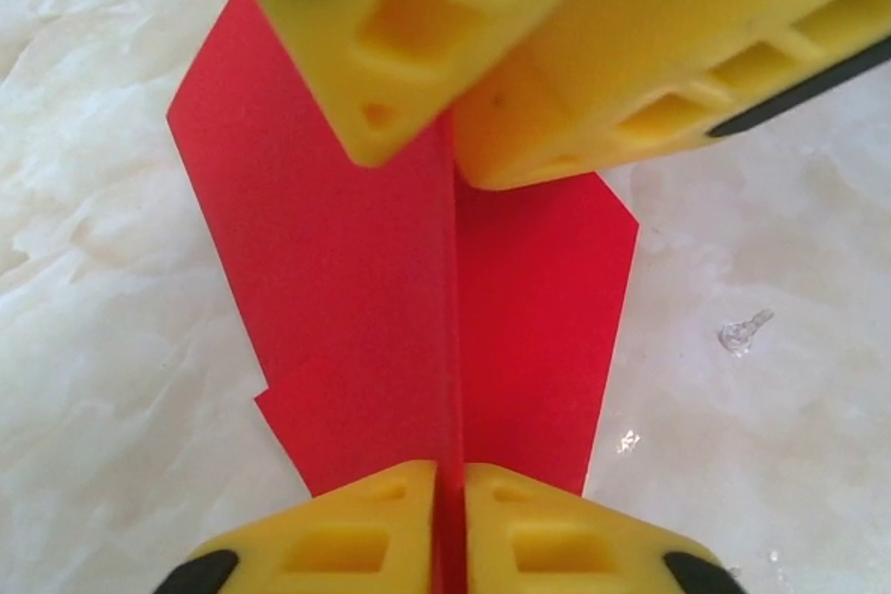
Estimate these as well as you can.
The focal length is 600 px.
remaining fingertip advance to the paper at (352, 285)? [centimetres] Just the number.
4.7
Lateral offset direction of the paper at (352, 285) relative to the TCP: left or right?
left
